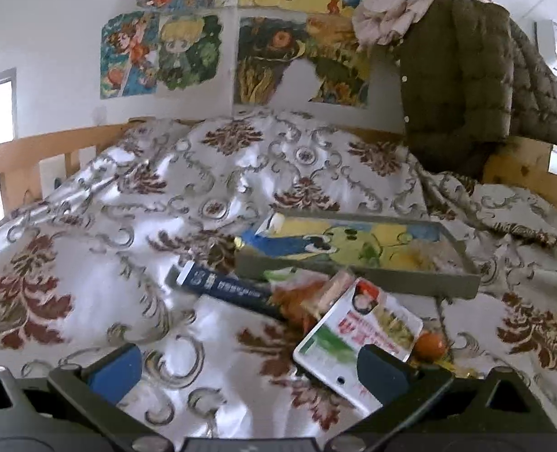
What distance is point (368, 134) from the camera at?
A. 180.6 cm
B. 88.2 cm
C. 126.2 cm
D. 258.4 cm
C
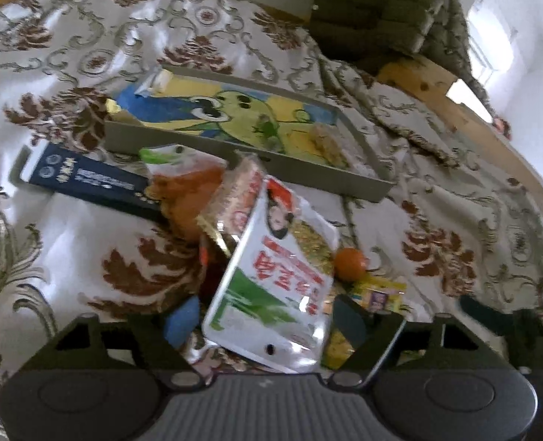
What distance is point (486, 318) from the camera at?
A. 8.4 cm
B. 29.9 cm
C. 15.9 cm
C
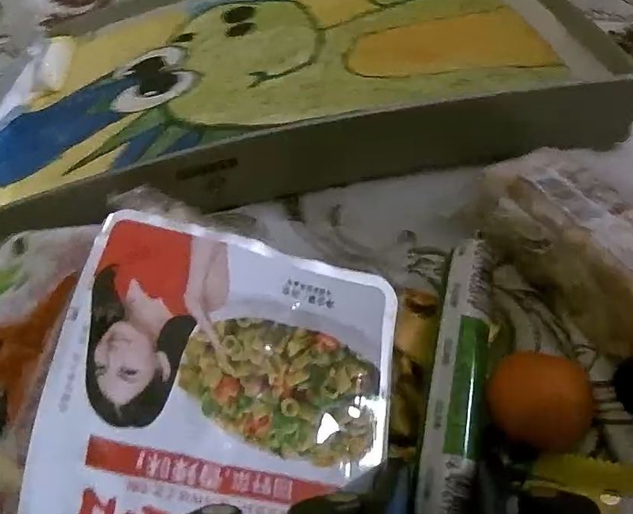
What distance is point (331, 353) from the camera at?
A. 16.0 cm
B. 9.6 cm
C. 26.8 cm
A
